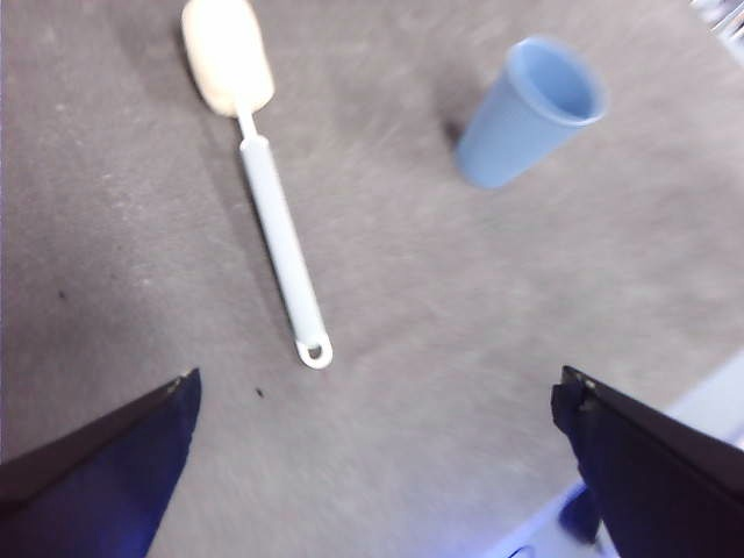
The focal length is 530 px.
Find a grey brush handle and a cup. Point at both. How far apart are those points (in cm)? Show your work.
Grey brush handle: pixel (310, 337), depth ≈ 33.6 cm
Cup: pixel (562, 81), depth ≈ 44.0 cm
Difference across the image ≈ 28.0 cm
Depth difference = 44.0 - 33.6 = 10.4 cm
Total distance = √(difference across the image² + depth difference²) = √(28.0² + 10.4²) = 29.9 cm
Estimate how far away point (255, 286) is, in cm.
35.1
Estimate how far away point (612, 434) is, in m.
0.090
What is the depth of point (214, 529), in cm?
9.5
